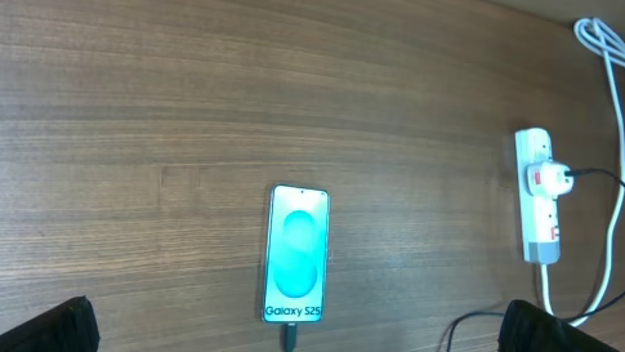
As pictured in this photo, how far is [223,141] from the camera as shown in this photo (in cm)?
43.9

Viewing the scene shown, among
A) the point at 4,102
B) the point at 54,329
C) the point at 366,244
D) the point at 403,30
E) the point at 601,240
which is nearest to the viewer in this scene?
the point at 54,329

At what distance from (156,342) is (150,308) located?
0.03 meters

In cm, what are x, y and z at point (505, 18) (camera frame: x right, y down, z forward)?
(31.5, -25.6, 68.1)

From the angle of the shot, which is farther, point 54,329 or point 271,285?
point 271,285

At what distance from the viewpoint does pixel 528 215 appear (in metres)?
0.63

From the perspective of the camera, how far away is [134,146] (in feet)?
1.30

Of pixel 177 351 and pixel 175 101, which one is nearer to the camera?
pixel 177 351

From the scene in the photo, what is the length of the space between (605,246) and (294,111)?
24.41 inches

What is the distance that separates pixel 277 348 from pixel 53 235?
244mm

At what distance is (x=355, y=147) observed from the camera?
51.4 centimetres

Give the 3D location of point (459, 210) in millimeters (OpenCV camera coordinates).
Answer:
(203, 48, 582)

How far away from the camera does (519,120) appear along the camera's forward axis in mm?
666

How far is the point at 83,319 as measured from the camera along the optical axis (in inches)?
3.51

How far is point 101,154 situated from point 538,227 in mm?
590

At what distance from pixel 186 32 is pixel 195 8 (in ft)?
0.10

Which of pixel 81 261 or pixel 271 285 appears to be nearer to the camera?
pixel 81 261

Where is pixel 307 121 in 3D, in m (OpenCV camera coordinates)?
(-0.006, -0.063, 0.488)

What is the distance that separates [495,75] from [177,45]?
48.1 cm

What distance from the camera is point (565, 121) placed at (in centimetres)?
72.1

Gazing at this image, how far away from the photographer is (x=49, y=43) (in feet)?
1.23

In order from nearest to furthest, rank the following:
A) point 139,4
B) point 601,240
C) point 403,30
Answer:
point 139,4 → point 403,30 → point 601,240

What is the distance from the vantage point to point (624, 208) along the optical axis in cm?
77.4
